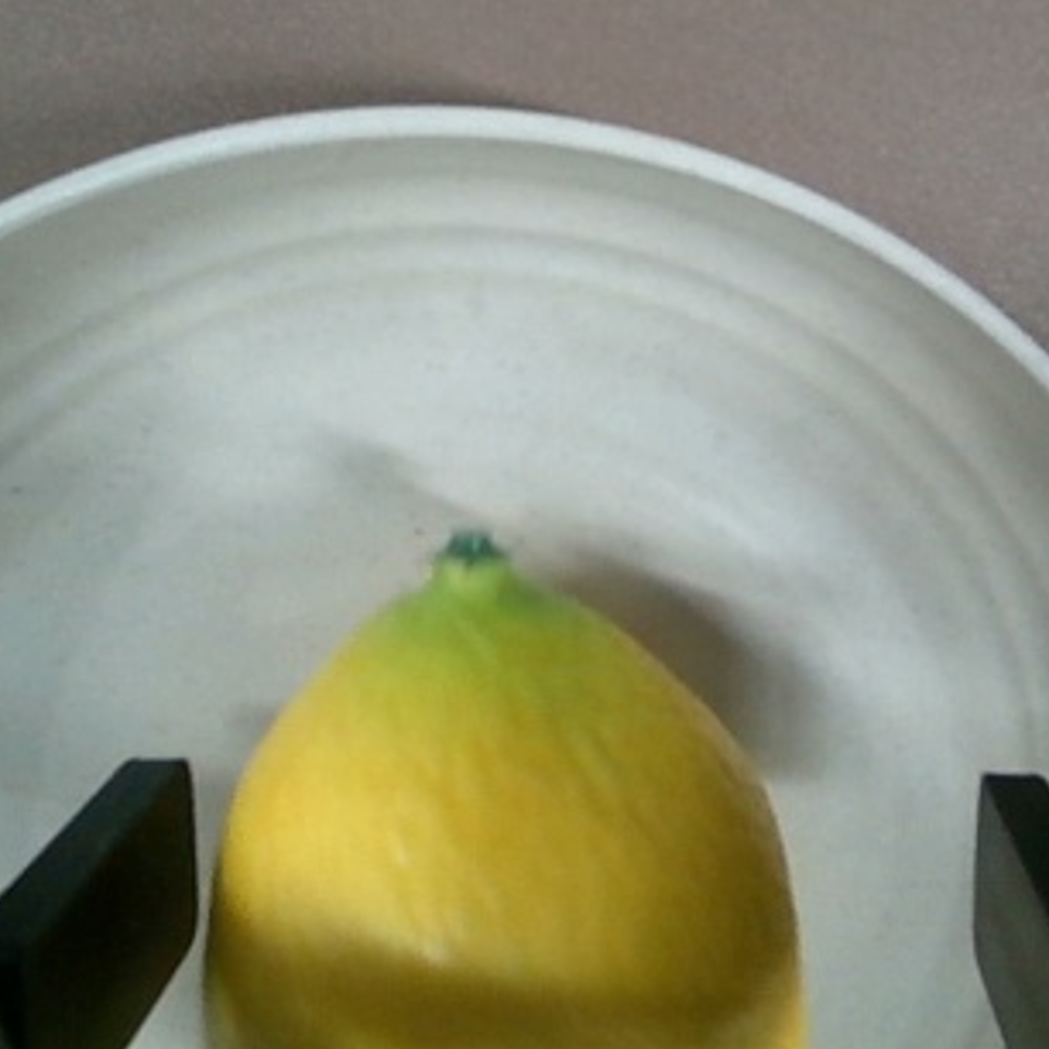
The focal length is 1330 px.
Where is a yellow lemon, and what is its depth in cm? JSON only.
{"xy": [509, 869], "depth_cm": 12.1}
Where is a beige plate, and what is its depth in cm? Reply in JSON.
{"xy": [937, 426], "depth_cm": 15.9}
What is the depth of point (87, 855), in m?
0.125
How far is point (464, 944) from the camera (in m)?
0.118
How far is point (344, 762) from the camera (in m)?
0.129
